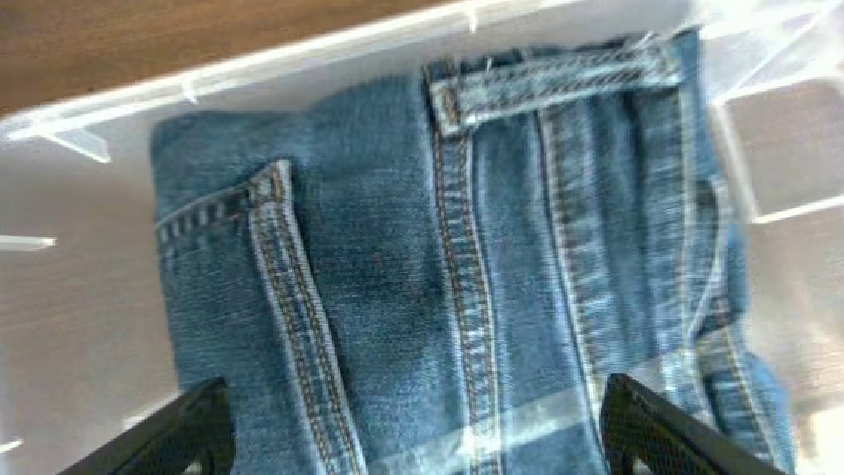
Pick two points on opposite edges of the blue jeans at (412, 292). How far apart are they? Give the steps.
True size ≈ 19.9 cm
Opposite edges: (169, 325), (740, 248)
Size in the image = sqrt((740 - 169)^2 + (325 - 248)^2) = 576 px
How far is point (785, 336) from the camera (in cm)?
25.2
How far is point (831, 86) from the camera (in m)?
0.26
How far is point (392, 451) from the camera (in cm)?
15.1
